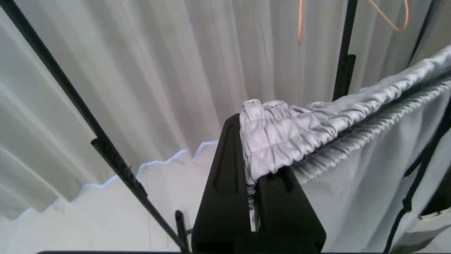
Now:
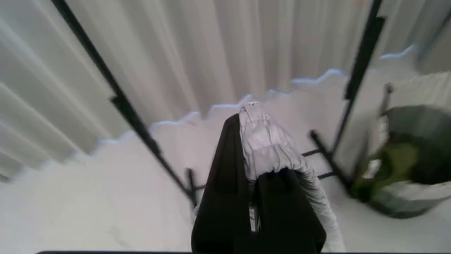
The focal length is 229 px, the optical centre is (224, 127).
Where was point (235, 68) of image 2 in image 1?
[222, 105]
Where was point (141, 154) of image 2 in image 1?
[127, 198]
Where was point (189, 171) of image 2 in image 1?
[178, 214]
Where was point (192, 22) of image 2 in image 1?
[177, 65]
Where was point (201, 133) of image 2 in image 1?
[190, 172]
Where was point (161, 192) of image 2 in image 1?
[148, 239]
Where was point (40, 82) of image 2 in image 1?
[23, 128]
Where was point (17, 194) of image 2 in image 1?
out of view
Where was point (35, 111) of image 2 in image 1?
[15, 158]
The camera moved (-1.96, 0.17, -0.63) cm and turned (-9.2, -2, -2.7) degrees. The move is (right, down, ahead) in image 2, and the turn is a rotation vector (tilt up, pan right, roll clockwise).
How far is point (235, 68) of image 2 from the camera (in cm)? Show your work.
Same point in image 1: (222, 105)
Lens distortion: small
With the camera's turn undone = (222, 105) rotated by (9.2, 2, 2.7) degrees = (232, 67)
Shift in x = 232 − 235 = -3 px, too small to triangulate
Estimated depth ≈ 133.8 cm
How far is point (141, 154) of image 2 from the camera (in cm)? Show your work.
Same point in image 1: (127, 198)
Lens distortion: small
With the camera's turn undone = (127, 198) rotated by (9.2, 2, 2.7) degrees = (137, 154)
Shift in x = 137 − 141 = -4 px, too small to triangulate
Estimated depth ≈ 139.8 cm
